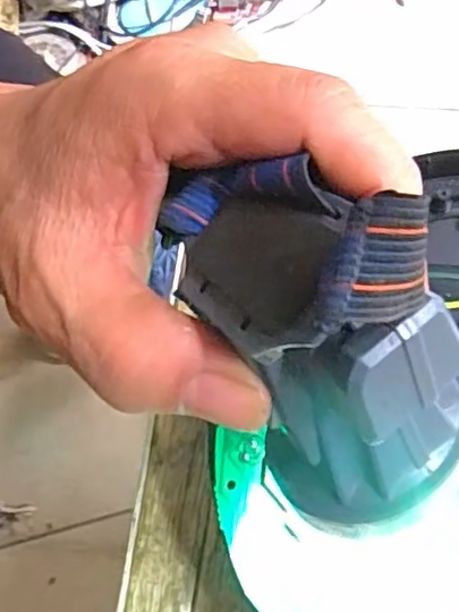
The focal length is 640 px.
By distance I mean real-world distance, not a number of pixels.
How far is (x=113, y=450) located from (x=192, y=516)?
1.667 ft

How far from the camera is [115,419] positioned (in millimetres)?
807

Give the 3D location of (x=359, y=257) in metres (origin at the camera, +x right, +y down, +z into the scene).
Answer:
(0.023, -0.009, 0.110)

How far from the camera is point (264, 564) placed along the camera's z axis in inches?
10.01

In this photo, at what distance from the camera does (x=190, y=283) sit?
0.515ft

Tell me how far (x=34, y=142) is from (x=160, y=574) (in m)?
0.20

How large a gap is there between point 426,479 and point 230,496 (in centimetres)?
10.8

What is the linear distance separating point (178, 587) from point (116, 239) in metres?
0.18

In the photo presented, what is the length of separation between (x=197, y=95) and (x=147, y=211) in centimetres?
3.4

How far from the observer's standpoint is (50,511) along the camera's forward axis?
799 millimetres

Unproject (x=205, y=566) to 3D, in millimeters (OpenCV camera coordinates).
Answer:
(-6, 103, 301)

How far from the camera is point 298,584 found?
0.25m

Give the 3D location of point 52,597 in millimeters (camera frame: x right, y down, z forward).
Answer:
(-167, 284, 782)

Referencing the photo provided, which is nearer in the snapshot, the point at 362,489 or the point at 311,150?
the point at 311,150

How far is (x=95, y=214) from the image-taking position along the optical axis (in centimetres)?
16.9

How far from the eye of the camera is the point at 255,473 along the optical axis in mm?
261

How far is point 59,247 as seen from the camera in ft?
0.55

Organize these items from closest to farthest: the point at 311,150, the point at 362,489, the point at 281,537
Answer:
the point at 311,150 → the point at 362,489 → the point at 281,537

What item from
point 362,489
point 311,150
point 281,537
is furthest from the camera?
point 281,537

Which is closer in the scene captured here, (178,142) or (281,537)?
(178,142)

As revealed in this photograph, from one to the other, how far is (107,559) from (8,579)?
10.0cm

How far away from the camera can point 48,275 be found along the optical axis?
164 millimetres
